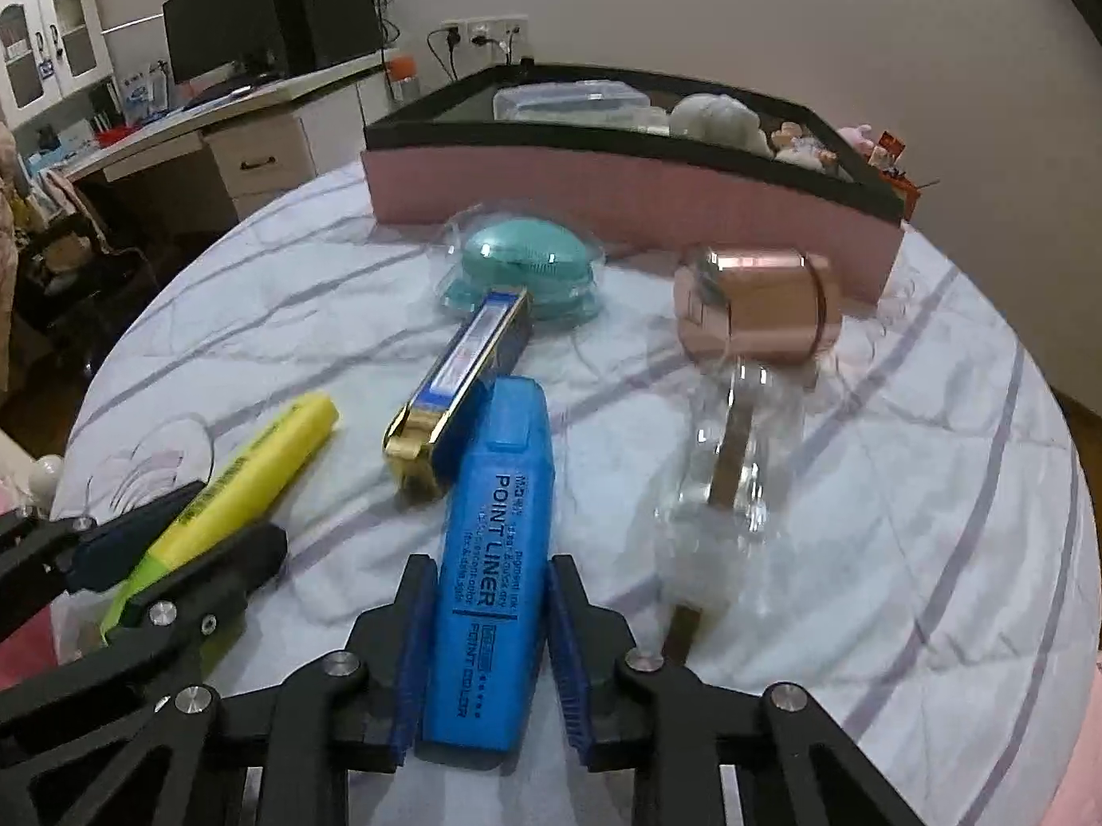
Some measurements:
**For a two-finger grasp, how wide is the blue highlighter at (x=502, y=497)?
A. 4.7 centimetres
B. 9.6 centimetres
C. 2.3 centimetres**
C

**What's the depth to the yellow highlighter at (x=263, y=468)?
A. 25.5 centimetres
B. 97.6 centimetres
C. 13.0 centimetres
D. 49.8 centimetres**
C

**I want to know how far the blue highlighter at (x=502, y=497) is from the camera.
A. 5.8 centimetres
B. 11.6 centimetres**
B

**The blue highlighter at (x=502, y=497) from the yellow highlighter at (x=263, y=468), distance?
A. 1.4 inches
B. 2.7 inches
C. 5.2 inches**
B

